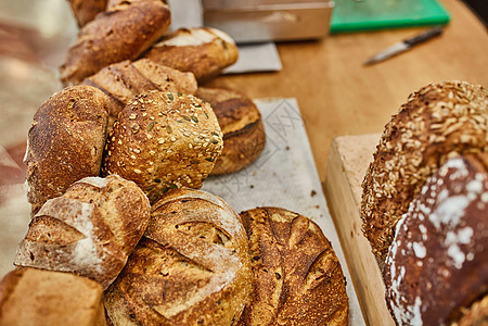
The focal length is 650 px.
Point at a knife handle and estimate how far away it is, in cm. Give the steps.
Location: (424, 36)
Opposite edges: (405, 42), (441, 28)
Size in pixels = sqrt((441 - 405)**2 + (42 - 28)**2) = 39 px
True size ~ 9.0 cm
Depth = focal length * true size / size in pixels = 650 * 9.0 / 39 = 150.0 cm
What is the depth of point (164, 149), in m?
0.988
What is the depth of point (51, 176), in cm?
97.3
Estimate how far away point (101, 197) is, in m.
0.925
